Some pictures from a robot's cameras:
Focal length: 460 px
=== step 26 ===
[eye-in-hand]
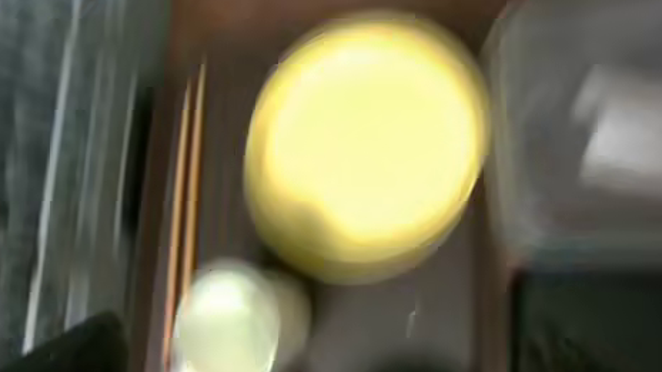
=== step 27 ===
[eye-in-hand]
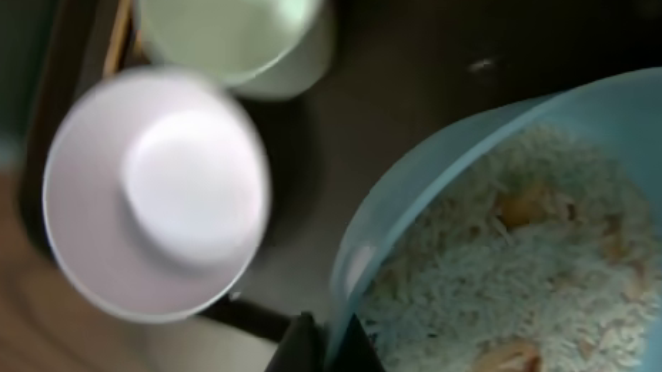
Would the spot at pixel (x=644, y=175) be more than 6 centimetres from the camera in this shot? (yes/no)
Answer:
yes
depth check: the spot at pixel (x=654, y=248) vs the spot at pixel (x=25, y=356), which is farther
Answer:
the spot at pixel (x=25, y=356)
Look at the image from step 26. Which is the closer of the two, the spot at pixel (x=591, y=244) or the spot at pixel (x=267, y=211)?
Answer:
the spot at pixel (x=591, y=244)
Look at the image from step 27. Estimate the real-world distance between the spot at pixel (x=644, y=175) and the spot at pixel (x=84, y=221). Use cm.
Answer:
about 24.7 centimetres
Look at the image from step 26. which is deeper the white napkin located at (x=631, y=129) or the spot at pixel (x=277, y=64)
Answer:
the spot at pixel (x=277, y=64)
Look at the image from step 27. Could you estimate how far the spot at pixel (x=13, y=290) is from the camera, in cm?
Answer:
about 28.5 centimetres
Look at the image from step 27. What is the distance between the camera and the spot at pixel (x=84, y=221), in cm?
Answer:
about 24.3 centimetres
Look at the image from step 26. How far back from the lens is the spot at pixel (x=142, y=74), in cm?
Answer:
about 44.0 centimetres
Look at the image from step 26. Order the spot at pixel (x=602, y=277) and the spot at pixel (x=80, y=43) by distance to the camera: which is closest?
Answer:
the spot at pixel (x=602, y=277)
